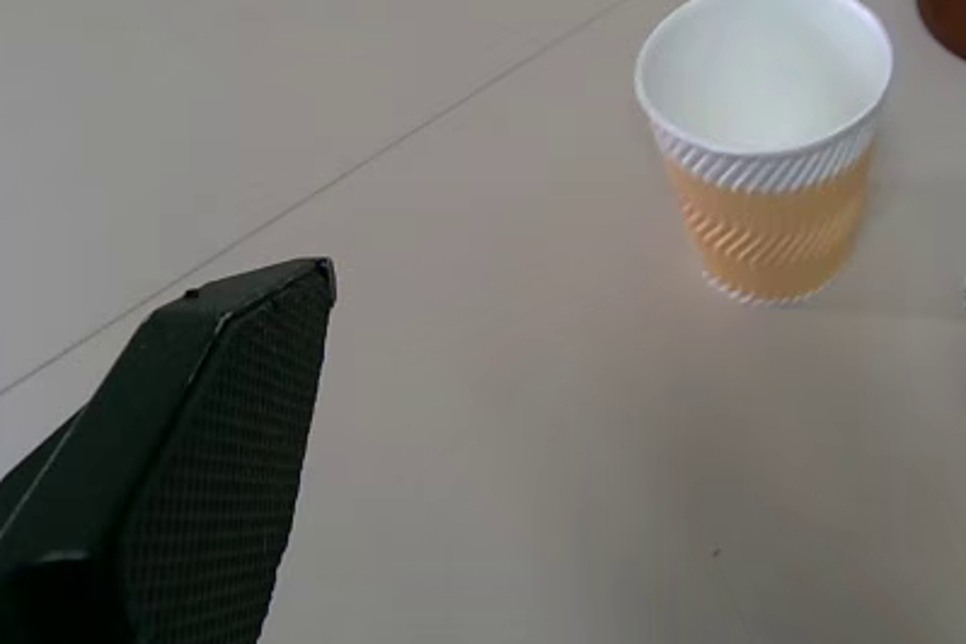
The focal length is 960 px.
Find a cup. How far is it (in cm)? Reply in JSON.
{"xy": [759, 81], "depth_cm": 30.7}
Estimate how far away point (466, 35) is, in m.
0.453
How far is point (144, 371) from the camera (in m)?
0.071
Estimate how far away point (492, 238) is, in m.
0.369
